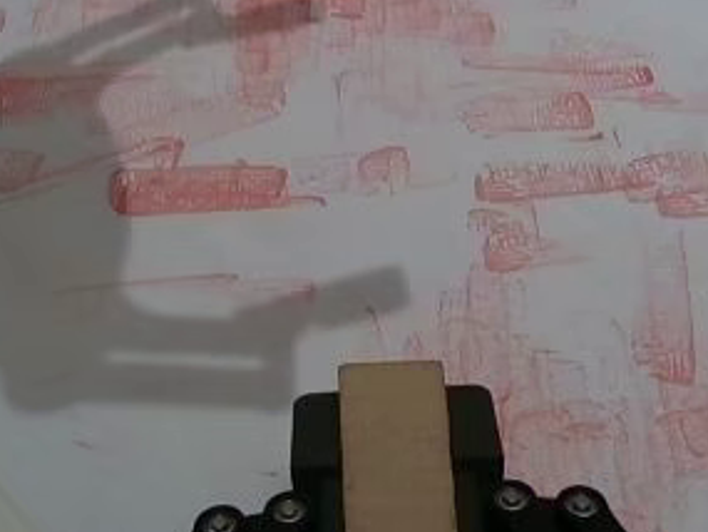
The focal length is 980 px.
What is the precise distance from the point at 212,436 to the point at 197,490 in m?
0.011

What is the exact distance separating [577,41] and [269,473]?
12.0 centimetres

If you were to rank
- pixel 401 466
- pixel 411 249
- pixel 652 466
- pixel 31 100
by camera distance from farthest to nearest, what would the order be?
pixel 31 100
pixel 411 249
pixel 652 466
pixel 401 466

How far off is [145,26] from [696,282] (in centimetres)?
14.8

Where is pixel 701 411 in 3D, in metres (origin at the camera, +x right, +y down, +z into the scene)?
(0.065, 0.027, 0.185)

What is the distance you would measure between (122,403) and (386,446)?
68mm

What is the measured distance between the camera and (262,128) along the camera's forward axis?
8.97 inches

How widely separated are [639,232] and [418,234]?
46mm

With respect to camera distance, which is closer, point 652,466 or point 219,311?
point 652,466

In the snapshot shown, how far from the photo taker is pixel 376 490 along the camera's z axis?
0.154 m

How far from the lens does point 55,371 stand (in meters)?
0.207

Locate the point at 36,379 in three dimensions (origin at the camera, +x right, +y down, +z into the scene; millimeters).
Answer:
(-66, 23, 207)

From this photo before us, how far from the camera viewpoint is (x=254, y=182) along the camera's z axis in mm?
222

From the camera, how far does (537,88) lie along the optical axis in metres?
0.221

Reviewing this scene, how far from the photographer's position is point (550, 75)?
0.222 m

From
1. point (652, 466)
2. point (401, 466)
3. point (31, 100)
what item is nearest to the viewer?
point (401, 466)

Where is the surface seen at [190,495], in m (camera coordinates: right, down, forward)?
(-0.031, 0.043, 0.192)

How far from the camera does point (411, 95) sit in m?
0.225

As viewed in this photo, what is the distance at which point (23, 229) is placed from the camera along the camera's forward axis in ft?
0.737

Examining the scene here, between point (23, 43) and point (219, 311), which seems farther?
point (23, 43)

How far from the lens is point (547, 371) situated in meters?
0.192

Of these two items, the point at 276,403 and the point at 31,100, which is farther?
the point at 31,100

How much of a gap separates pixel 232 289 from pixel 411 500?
7.4 cm
